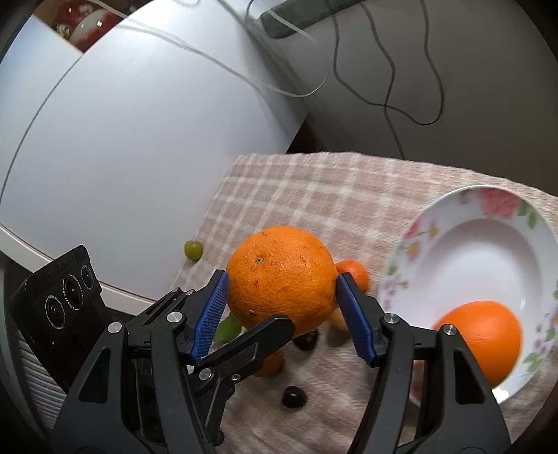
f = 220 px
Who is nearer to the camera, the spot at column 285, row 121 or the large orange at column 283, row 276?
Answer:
large orange at column 283, row 276
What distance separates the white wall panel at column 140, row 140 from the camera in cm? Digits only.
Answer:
29.4
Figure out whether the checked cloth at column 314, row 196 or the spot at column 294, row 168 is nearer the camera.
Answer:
checked cloth at column 314, row 196
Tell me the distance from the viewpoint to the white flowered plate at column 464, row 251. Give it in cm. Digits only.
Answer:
13.0
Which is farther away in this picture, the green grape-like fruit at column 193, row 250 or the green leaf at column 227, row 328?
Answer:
green grape-like fruit
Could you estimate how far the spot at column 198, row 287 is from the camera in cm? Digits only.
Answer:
30.7
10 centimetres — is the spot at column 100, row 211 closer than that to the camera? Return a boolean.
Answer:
false
